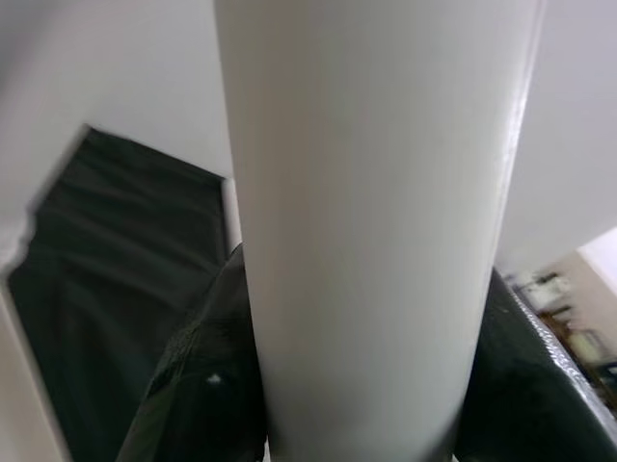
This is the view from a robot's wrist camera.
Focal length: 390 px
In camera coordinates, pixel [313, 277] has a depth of 5.1 centimetres.
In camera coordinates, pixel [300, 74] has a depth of 5.1 centimetres.
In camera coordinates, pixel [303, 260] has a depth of 5.1 centimetres.
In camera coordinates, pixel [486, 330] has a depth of 5.7 centimetres.
